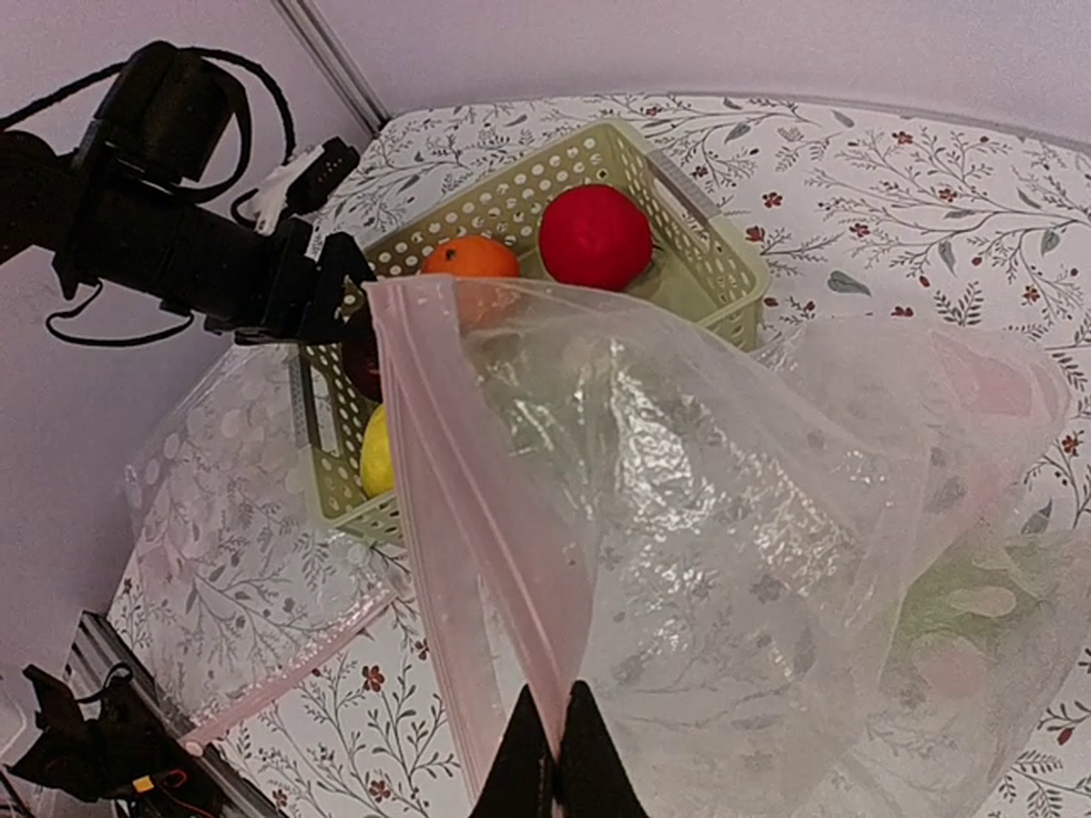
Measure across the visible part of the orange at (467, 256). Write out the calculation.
Actual size ≈ 6.3 cm
Edges: (428, 256), (515, 256)
Size in the image = 515 - 428 = 87 px
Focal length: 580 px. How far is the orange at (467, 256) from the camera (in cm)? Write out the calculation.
Distance from the camera = focal length · actual size / size in the image = 580 · 6.3 / 87 = 42.0 cm
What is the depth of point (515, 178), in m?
0.412
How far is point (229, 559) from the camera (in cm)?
43.6
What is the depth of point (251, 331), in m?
0.294
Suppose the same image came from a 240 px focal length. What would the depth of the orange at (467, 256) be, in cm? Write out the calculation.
Distance from the camera = focal length · actual size / size in the image = 240 · 6.3 / 87 = 17.4 cm
